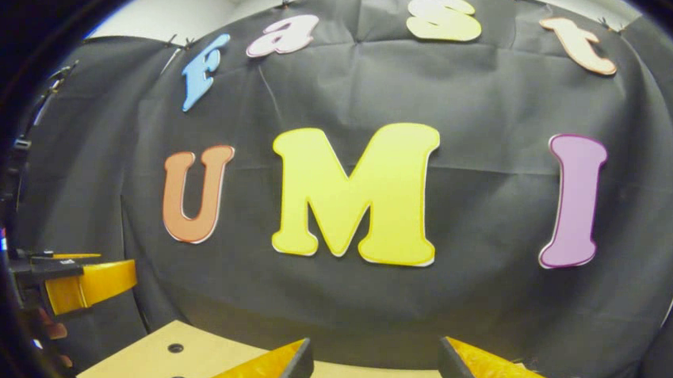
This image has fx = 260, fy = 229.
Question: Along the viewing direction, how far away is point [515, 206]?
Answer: I'd estimate 367 mm.

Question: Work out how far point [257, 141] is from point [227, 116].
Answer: I'd say 174 mm.

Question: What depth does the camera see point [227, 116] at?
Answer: Roughly 655 mm from the viewpoint.

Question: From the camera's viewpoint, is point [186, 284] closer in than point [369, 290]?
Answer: Nope

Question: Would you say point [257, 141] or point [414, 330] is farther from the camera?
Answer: That would be point [257, 141].

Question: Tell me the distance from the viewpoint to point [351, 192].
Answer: About 485 mm.

